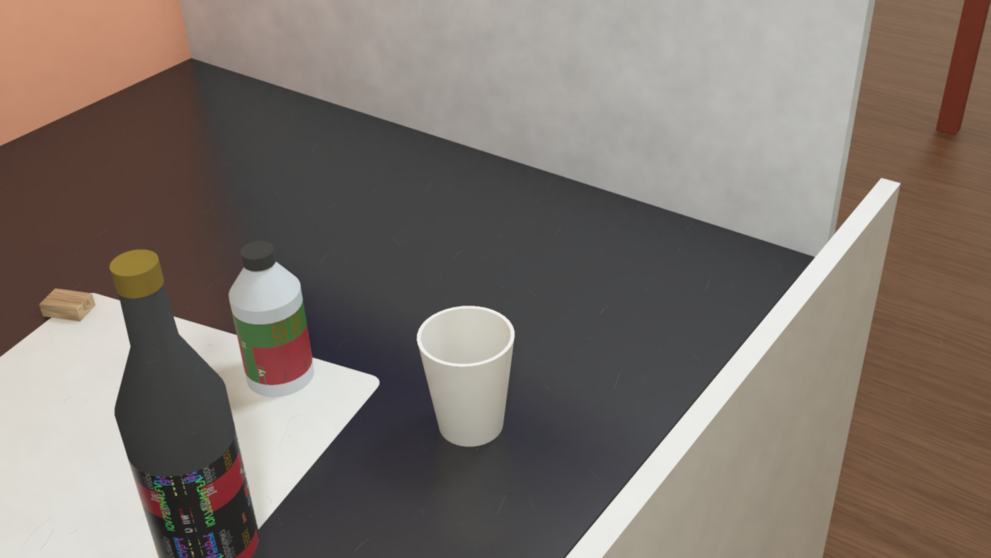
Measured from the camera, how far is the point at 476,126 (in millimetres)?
1412

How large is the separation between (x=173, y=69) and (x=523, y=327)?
84.2cm

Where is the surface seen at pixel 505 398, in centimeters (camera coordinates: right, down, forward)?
(0.8, 10.5, 97.0)

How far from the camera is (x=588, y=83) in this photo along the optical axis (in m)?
1.27

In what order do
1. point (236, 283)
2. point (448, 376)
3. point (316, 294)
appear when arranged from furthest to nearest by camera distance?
point (316, 294), point (236, 283), point (448, 376)

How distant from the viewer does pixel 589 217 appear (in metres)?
1.29

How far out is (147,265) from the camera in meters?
0.69

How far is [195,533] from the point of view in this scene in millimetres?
783

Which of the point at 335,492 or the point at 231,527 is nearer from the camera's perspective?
the point at 231,527

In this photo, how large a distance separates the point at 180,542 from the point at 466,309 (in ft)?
1.05

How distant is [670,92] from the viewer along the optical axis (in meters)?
1.21

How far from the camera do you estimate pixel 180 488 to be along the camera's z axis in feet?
2.48

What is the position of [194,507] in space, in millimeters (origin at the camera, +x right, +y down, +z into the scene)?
(-211, 160, 769)

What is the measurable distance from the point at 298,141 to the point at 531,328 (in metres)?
0.51

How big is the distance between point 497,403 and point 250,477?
0.22m

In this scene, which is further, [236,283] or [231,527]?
[236,283]

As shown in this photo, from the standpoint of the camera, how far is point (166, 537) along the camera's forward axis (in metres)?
0.79
